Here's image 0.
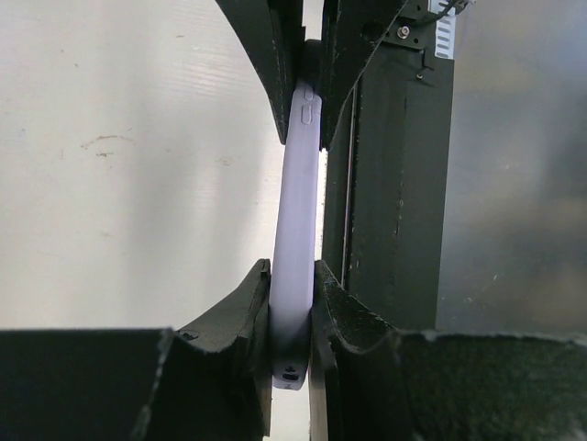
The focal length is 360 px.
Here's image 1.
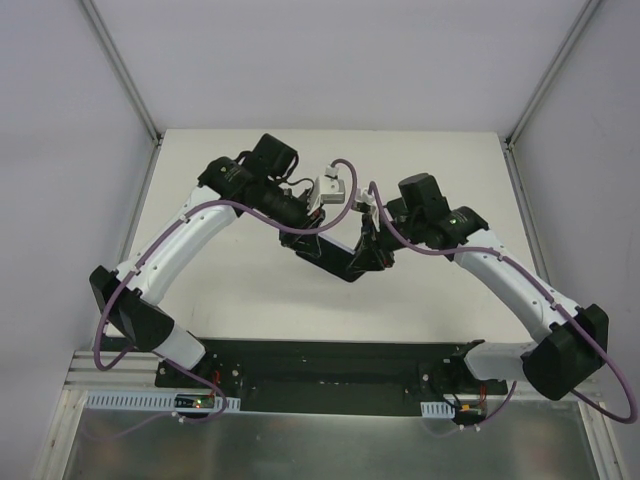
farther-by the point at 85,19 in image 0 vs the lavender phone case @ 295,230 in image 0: 0.220 m
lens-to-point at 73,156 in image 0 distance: 0.338 m
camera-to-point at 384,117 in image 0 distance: 0.429 m
